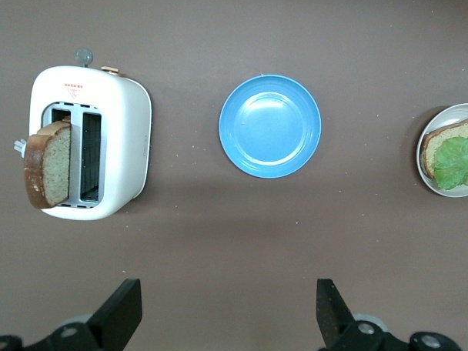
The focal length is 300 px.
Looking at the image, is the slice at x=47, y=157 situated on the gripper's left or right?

I'd say left.

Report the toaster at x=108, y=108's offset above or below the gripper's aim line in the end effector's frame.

I'd say 0.130 m up.

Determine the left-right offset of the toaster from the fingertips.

0.187 m to the left, more or less.

